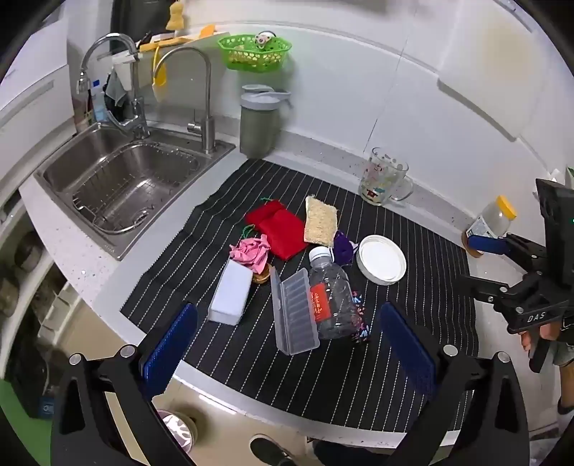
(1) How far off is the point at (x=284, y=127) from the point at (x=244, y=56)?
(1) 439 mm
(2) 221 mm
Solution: (2)
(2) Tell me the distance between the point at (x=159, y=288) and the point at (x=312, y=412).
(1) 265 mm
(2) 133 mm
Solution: (1)
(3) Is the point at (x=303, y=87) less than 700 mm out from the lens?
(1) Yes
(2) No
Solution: (1)
